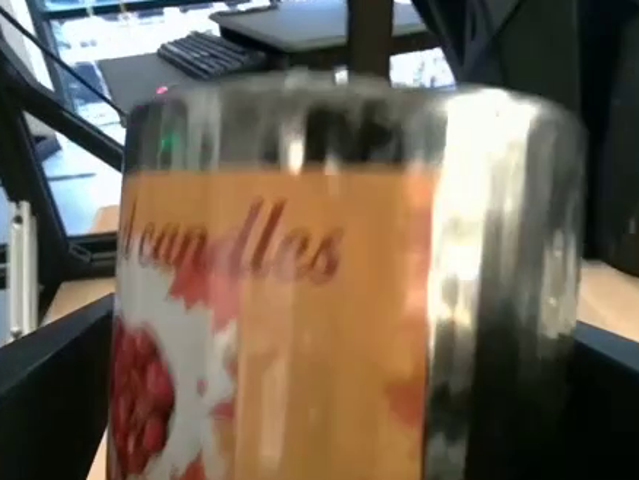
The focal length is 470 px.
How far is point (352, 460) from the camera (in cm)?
5.4
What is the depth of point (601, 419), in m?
0.072
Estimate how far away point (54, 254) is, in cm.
51.6
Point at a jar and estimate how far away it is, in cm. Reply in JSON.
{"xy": [334, 286], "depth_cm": 5.5}
